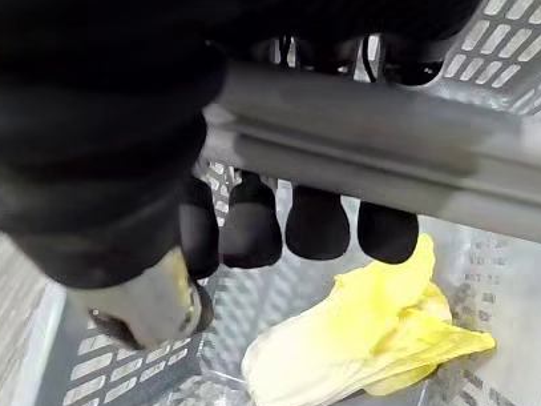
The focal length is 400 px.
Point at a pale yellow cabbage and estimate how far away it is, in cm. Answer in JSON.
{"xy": [366, 336], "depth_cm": 30.4}
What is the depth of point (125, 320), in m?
0.078
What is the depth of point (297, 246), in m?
0.123
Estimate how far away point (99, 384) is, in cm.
23.6
